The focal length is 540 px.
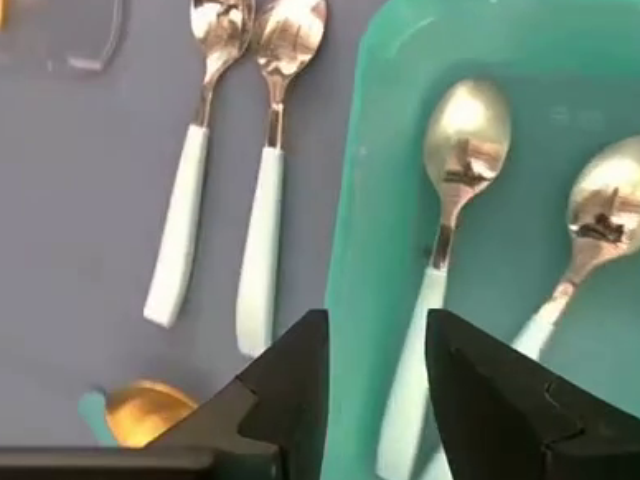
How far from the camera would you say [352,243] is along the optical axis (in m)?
0.195

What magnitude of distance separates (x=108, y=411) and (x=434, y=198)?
0.553 feet

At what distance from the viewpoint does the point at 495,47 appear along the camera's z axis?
0.578 ft

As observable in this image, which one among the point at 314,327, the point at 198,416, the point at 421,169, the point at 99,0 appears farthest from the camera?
the point at 99,0

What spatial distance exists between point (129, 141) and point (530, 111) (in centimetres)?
17.1

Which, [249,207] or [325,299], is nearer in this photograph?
[325,299]

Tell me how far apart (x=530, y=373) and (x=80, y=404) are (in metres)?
0.258

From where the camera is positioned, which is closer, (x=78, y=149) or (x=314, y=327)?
(x=314, y=327)

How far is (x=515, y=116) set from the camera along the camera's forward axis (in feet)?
0.604

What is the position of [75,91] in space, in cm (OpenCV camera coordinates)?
(-11.4, -6.9, 25.4)

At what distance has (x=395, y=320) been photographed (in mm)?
207

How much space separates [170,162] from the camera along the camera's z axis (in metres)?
0.239

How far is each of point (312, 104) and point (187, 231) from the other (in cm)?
7.6

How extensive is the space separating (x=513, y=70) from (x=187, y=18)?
13.6 centimetres

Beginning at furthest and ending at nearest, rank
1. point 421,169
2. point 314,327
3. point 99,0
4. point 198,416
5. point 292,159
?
point 99,0, point 292,159, point 421,169, point 314,327, point 198,416

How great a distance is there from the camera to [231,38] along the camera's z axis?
0.707ft

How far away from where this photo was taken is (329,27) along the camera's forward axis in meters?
0.206

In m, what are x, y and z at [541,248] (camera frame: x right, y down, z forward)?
(0.078, 0.003, 0.186)

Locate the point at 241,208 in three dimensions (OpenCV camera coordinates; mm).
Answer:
(-33, -13, 229)

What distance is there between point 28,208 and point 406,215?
19.3cm

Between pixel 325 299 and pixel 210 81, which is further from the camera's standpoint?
pixel 210 81

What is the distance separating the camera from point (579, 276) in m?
0.179

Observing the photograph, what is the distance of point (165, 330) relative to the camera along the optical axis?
0.821 feet
